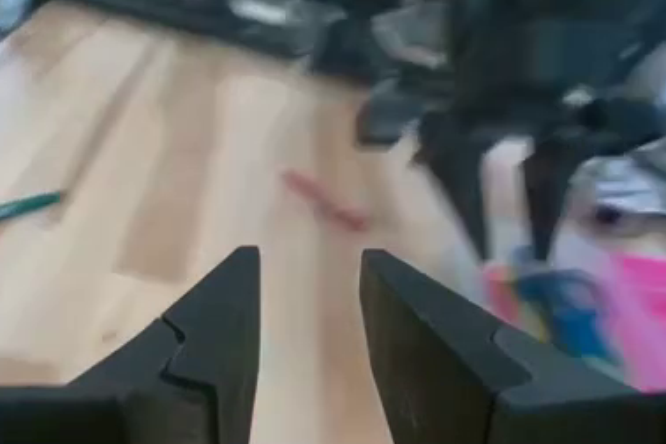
Prompt: teleop check: sideways distance from claw to the green marker at pixel 29,205 (inches)? No need to be exact. Tell me briefly.
Response: It's 7 inches left.

Prompt: How far is it, along the gripper's heading, from the fingertips to the green marker at pixel 29,205 (inches)? No need to be exact. Tell me briefly.
Response: Around 10 inches forward.

